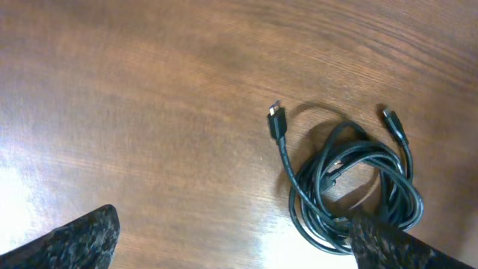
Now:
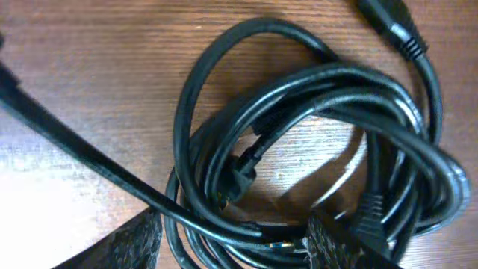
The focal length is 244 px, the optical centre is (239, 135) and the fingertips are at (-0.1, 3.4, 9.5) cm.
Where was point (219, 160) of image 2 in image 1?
[325, 171]
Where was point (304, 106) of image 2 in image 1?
[362, 156]
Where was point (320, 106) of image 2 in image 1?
[367, 157]
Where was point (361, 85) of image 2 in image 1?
[383, 151]
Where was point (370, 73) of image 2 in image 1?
[386, 147]
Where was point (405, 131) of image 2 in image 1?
[399, 174]
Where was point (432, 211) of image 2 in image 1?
[407, 218]
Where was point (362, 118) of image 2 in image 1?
[382, 165]
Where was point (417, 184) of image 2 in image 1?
[401, 204]
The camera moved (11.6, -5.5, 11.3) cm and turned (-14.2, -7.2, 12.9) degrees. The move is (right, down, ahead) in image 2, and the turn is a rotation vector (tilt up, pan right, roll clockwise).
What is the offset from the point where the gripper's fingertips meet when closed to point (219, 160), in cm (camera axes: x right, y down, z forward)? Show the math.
Match in image 1: (325, 171)
Lens distortion: small
With the camera's turn undone = (325, 171) rotated by (14.2, 7.2, -12.9) degrees = (361, 86)
Disparity in x = 361 - 219 = 142 px
Pixels from centre = 361 - 239 = 122 px
Depth = (focal length * move right - pixels from centre * move ahead) / disparity = (244 * 11.6 - 122 * 11.3) / 142 = (2830.4 - 1378.6) / 142 = 1451.8 / 142 = 10.2 cm
Right of the camera = (x - centre x) * depth / focal length = (219 - 239) * 10.2 / 244 = -0.8 cm
Down from the camera = (y - centre y) * depth / focal length = (160 - 135) * 10.2 / 244 = 1.0 cm
Offset = (right, down, depth) - fingertips = (-0.8, 1.0, 10.2) - (-0.1, 3.4, 9.5) = (-0.7, -2.4, 0.7) cm
Between the fingers? no
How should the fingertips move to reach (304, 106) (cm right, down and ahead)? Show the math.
Match in image 1: (362, 156)
Lens distortion: small
With the camera's turn undone = (362, 156) rotated by (14.2, 7.2, -12.9) degrees = (402, 60)
Disparity in x = 402 - 304 = 98 px
Pixels from centre = 402 - 239 = 163 px
Depth = (focal length * move right - pixels from centre * move ahead) / disparity = (244 * 11.6 - 163 * 11.3) / 98 = (2830.4 - 1841.9) / 98 = 988.5 / 98 = 10.1 cm
Right of the camera = (x - centre x) * depth / focal length = (304 - 239) * 10.1 / 244 = 2.7 cm
Down from the camera = (y - centre y) * depth / focal length = (106 - 135) * 10.1 / 244 = -1.2 cm
Offset = (right, down, depth) - fingertips = (2.7, -1.2, 10.1) - (-0.1, 3.4, 9.5) = (2.8, -4.6, 0.6) cm
Between the fingers? no
